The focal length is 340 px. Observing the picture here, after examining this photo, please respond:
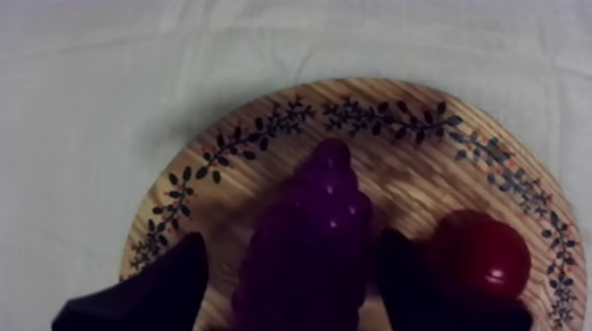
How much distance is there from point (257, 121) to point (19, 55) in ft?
0.883

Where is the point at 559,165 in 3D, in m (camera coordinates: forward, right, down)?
(0.168, 0.156, 0.000)

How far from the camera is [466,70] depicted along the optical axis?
0.180 metres

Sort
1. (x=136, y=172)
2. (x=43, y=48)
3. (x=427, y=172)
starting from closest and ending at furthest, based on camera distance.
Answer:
(x=427, y=172) < (x=136, y=172) < (x=43, y=48)

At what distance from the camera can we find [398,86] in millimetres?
172

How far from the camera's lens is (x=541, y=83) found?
173 millimetres

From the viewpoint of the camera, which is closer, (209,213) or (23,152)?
(209,213)

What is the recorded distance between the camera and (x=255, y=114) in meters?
0.181

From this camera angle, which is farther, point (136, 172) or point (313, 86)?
point (136, 172)

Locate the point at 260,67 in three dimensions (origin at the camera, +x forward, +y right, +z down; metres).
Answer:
(0.196, -0.027, -0.059)

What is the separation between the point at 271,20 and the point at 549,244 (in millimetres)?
214

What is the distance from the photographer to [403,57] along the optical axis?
0.185 metres

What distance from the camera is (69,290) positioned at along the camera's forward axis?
20.5 cm

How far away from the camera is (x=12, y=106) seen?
0.228 metres

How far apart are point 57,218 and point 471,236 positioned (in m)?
0.275

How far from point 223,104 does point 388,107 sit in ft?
0.310

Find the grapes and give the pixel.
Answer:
(308,239)

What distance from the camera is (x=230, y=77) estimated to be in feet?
0.650
